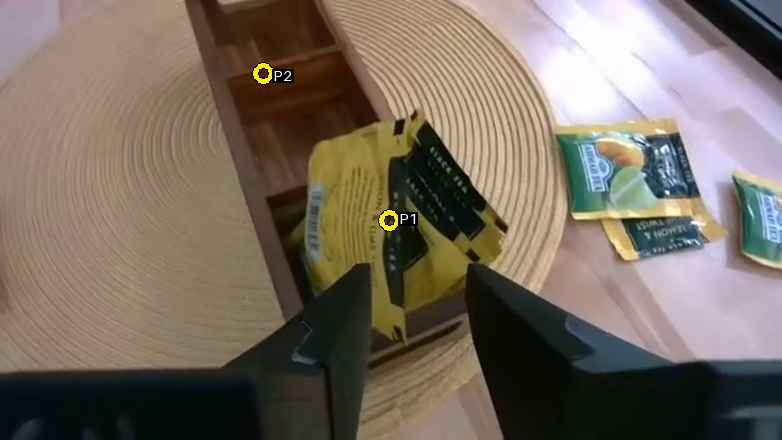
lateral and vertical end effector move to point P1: 1.1 cm to the left / 1.2 cm up
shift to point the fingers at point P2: 7.9 cm to the left / 5.4 cm up
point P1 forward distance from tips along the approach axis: 1.8 cm
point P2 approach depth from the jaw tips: 13.1 cm
